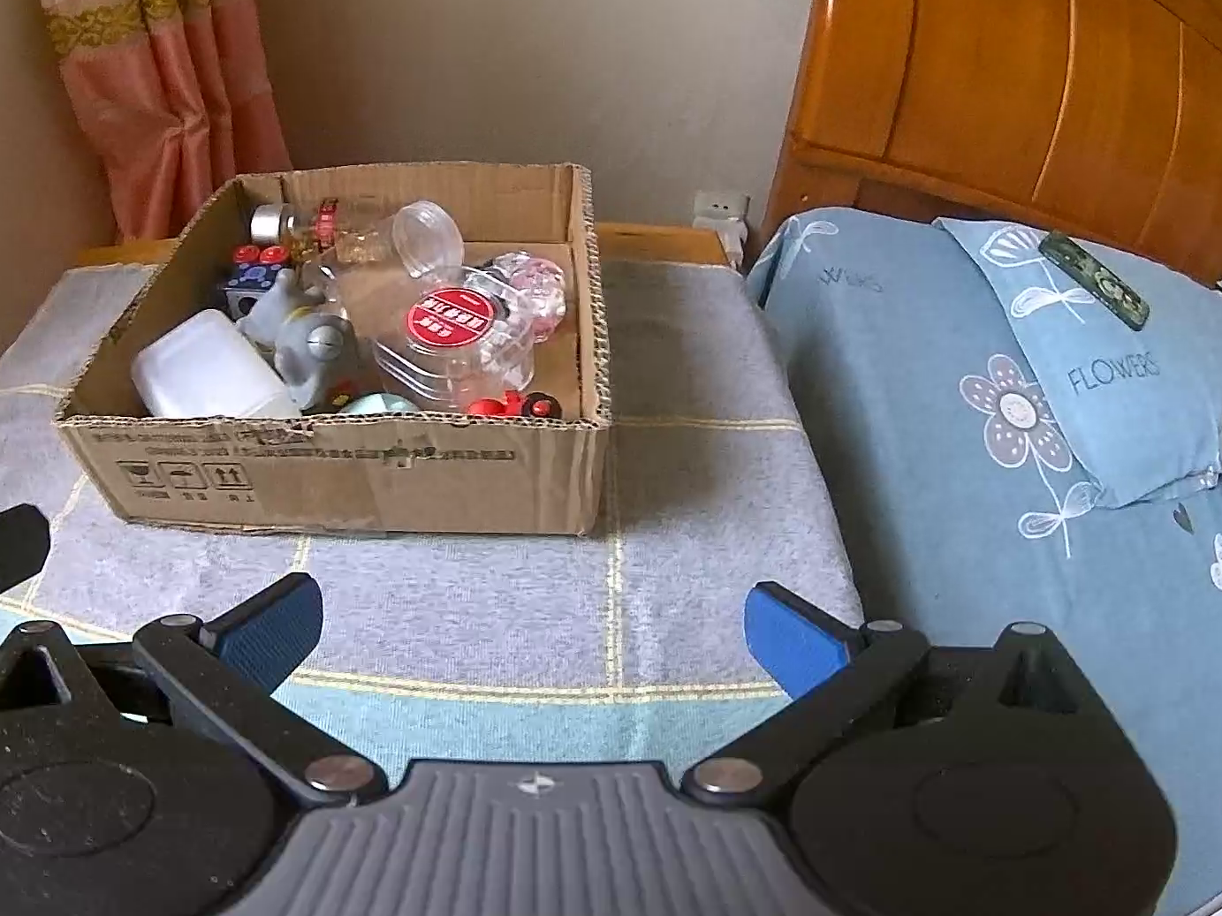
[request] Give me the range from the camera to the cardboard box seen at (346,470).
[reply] Approximately 26.3 cm
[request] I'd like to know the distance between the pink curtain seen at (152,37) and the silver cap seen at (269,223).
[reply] Approximately 37.7 cm
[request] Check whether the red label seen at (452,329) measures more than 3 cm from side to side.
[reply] Yes
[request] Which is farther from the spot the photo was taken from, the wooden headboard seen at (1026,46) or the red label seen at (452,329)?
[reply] The wooden headboard
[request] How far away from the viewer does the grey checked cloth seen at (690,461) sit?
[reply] Approximately 34.0 cm
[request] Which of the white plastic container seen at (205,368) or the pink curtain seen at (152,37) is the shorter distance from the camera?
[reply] The white plastic container
